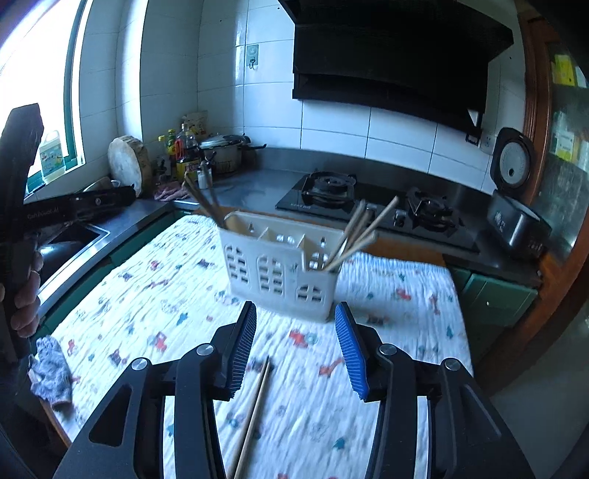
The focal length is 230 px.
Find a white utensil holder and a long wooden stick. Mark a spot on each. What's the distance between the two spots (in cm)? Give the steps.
White utensil holder: pixel (275, 258), depth ≈ 31.5 cm
Long wooden stick: pixel (258, 406), depth ≈ 24.2 cm
Gap across the image ≈ 19.2 cm
Depth gap = 31.5 - 24.2 = 7.3 cm
Distance = √(gap across the image² + depth gap²) = √(19.2² + 7.3²) = 20.5 cm
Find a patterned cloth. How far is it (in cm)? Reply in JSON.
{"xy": [164, 303], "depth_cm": 37.6}
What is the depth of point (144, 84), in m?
0.667
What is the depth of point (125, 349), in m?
0.281
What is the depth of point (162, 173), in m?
0.864
